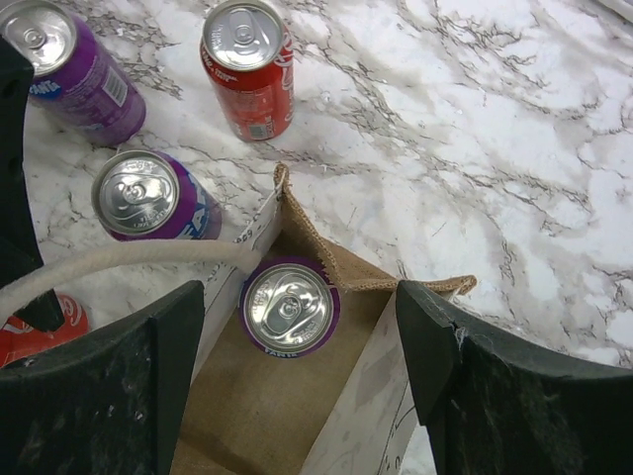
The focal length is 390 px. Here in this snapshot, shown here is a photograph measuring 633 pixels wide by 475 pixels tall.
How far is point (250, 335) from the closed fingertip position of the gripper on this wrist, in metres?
0.098

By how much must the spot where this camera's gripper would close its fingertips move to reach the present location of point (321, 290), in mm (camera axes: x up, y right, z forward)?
(-13, 9, 89)

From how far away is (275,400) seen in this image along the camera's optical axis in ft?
1.093

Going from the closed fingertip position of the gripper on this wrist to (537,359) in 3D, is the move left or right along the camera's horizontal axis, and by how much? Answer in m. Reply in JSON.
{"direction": "right", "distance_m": 0.049}

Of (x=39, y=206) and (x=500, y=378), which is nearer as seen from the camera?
(x=500, y=378)

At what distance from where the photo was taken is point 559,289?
0.364 meters

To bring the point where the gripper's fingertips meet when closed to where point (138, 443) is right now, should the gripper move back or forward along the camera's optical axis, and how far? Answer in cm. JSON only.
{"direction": "back", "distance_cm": 5.7}

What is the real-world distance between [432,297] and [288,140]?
27.9 centimetres

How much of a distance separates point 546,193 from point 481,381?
36.2cm

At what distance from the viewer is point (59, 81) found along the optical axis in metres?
0.255

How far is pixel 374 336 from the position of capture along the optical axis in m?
0.333

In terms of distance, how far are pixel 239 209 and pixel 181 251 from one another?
195mm

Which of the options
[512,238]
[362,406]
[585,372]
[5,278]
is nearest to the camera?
[585,372]

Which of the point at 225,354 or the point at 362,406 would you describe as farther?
the point at 225,354

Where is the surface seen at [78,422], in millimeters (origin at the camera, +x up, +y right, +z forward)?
(-32, -42, 68)

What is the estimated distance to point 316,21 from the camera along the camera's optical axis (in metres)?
0.386

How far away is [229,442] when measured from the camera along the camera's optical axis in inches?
12.88

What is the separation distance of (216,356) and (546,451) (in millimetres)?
309

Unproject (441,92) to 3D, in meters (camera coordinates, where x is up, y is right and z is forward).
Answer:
(0.145, 0.122, 0.384)

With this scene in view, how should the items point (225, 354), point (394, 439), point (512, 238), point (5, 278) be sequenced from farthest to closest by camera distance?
point (512, 238) → point (225, 354) → point (394, 439) → point (5, 278)

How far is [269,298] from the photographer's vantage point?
236 mm

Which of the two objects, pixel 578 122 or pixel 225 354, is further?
pixel 578 122

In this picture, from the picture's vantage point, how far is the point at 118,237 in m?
0.243

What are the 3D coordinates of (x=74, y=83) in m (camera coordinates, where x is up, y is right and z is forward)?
(0.105, -0.165, 0.260)

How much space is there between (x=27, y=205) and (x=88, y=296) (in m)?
0.210

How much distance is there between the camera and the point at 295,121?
1.219 ft

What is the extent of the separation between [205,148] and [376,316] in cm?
22.0
